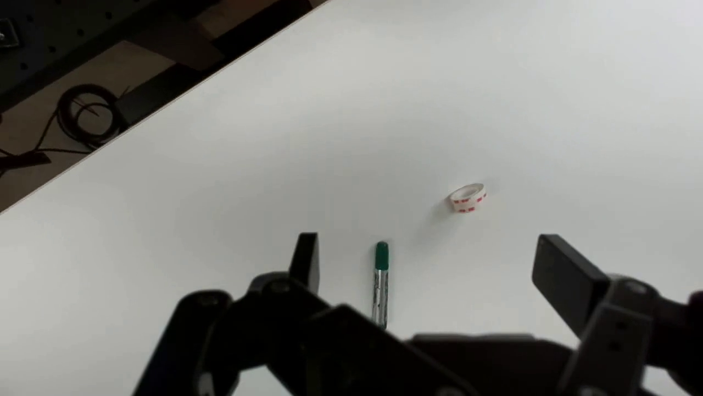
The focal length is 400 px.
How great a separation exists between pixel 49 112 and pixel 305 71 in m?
1.087

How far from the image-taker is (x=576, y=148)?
0.524 metres

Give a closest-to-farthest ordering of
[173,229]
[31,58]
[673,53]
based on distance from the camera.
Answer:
1. [31,58]
2. [173,229]
3. [673,53]

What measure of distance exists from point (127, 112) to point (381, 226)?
0.979 metres

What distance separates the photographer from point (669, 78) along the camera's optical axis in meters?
0.525

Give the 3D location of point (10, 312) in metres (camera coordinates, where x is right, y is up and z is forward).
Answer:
(-0.402, -0.132, 0.472)

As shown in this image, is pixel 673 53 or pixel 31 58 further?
pixel 673 53

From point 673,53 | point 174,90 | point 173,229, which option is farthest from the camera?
point 174,90

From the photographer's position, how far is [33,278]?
0.468 m

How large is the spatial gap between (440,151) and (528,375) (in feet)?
1.416

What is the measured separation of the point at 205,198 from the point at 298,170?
4.49 inches

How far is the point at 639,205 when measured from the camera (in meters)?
0.550

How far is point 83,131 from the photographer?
116.6 cm

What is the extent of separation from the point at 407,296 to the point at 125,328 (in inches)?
13.96

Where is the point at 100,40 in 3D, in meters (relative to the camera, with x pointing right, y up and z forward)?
(-0.248, 0.156, 0.395)

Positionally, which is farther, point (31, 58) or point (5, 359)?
point (5, 359)

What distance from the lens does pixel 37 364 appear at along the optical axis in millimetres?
488

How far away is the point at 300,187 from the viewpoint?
1.594 ft

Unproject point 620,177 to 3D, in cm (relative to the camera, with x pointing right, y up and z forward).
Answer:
(35.6, 3.0, 53.9)

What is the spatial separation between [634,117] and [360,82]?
14.36 inches

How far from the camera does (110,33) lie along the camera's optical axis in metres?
0.393

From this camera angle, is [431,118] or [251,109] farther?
[431,118]

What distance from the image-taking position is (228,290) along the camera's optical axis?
1.644 ft
